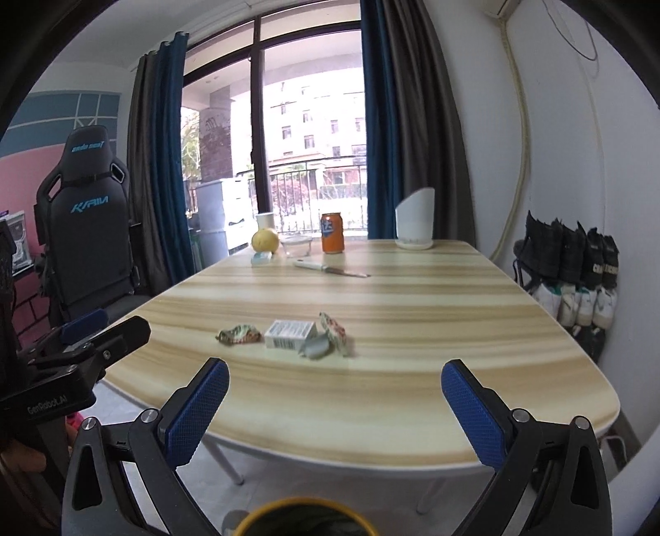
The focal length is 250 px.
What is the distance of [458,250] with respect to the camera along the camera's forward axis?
0.677 m

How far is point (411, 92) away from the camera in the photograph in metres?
1.052

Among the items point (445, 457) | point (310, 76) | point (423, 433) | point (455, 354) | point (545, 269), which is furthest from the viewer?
point (310, 76)

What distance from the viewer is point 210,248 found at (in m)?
2.206

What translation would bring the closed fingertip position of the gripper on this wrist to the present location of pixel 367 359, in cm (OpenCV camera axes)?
(3.3, 4.3, 13.5)

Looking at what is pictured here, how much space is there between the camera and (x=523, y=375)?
0.655ft

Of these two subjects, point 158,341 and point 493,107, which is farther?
point 493,107

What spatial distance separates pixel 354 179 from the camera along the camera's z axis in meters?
1.790

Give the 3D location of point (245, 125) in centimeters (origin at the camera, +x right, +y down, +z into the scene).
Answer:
(-71.3, -125.7, 161.0)

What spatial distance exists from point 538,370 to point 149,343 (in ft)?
1.679

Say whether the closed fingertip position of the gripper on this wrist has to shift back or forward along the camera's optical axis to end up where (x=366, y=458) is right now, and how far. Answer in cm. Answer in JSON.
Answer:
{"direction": "forward", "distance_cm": 2.2}

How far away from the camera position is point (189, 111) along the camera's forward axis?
154.6 centimetres

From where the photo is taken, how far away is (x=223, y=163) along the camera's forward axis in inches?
69.53

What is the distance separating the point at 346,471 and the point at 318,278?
0.402 metres

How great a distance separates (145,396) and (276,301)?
268mm

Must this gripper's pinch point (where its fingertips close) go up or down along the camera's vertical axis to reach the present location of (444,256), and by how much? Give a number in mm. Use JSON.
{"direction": "up", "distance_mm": 114}

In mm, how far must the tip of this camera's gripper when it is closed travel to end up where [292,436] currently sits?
101

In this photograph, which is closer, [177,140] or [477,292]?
[477,292]

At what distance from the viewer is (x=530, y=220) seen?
57.1 cm

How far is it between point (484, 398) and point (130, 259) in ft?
5.092

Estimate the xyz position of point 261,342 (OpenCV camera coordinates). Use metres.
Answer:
(-0.095, 0.071, 0.309)

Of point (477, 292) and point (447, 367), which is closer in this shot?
point (447, 367)

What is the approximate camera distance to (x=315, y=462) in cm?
15.2

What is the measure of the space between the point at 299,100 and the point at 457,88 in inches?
43.50

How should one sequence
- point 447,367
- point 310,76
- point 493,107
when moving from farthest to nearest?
point 310,76 > point 493,107 > point 447,367

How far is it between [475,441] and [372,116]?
1.501 m

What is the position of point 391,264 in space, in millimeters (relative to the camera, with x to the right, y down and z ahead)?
(126, -49, 573)
